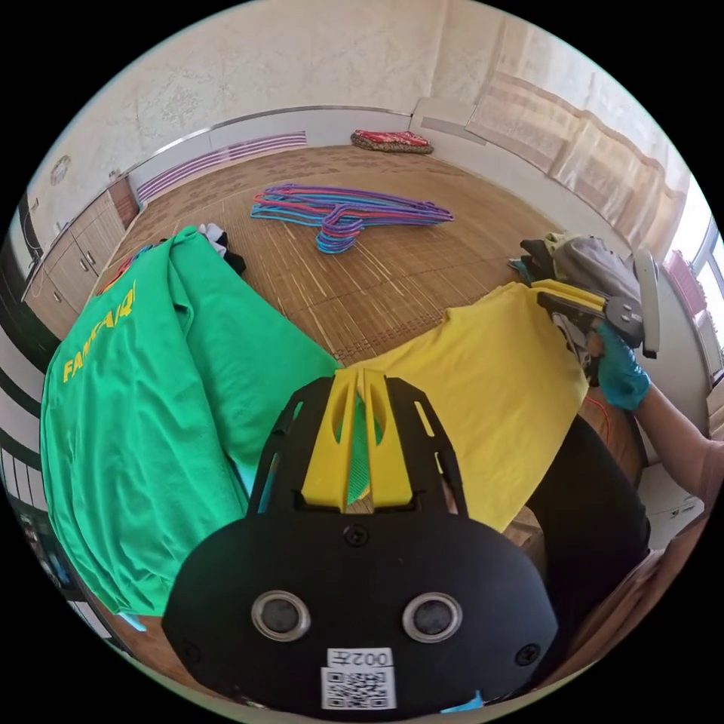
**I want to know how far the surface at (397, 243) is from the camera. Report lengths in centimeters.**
~38.5 cm

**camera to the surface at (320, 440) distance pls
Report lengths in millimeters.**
~79 mm

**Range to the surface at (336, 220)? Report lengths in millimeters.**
~330 mm

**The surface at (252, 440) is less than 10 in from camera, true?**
yes

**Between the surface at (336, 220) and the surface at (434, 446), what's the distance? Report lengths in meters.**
~0.398 m

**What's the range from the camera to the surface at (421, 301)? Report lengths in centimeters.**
~30.8 cm

